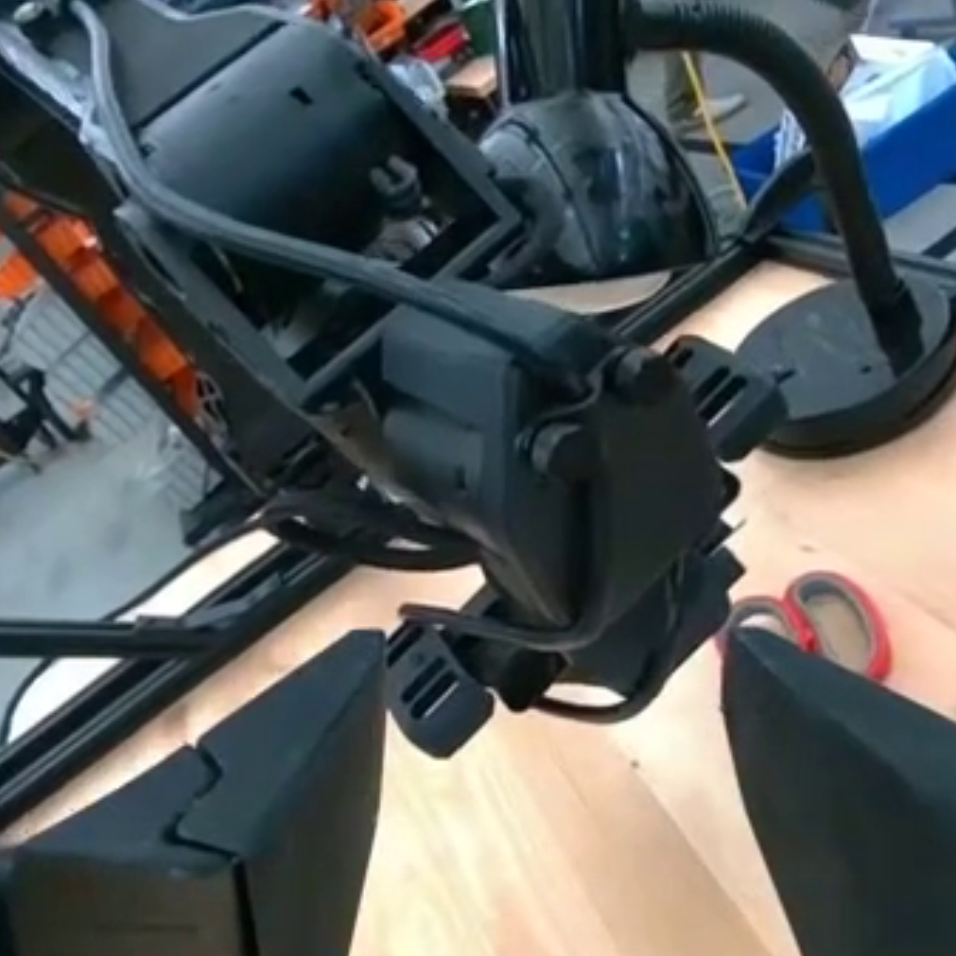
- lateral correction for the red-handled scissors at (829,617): right
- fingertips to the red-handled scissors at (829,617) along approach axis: 27.6 cm
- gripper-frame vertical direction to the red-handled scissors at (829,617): down
